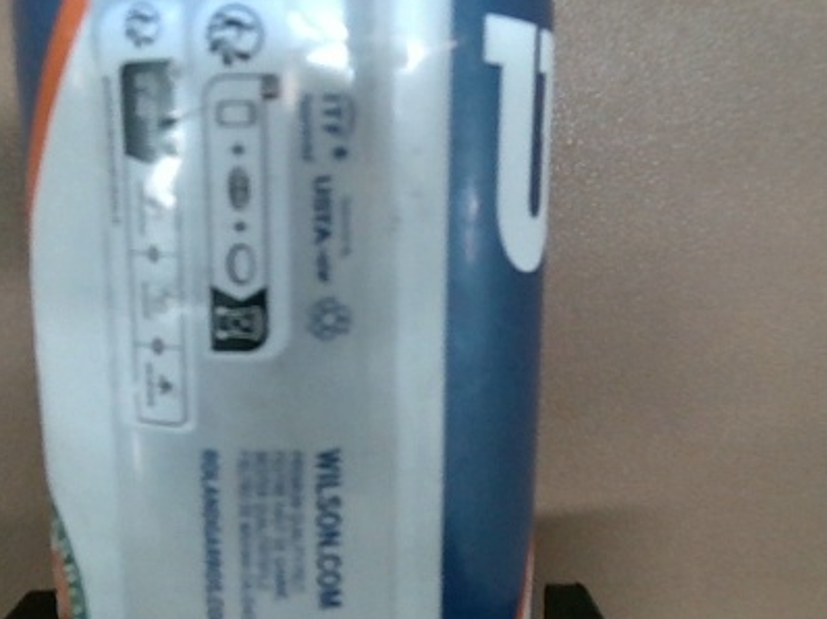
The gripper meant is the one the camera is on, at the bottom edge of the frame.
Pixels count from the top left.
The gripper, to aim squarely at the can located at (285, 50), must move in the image up.
